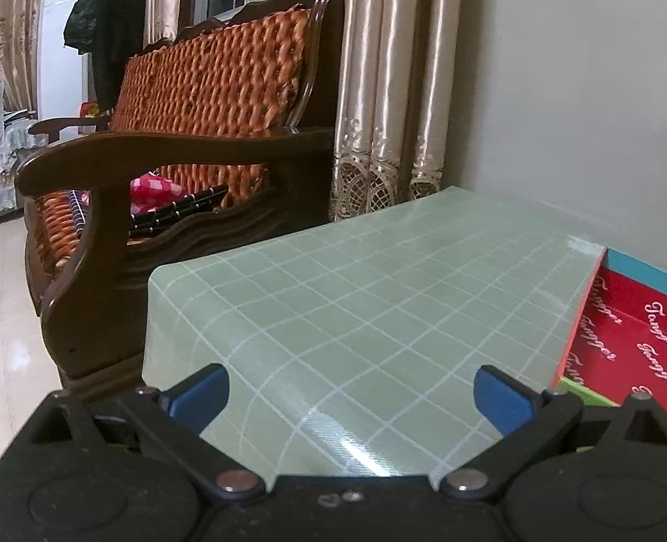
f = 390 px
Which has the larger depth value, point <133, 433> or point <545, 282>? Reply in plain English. Point <545, 282>, I'd say.
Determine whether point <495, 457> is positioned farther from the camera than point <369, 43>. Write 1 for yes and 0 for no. 0
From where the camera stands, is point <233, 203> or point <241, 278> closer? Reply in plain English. Going with point <241, 278>.
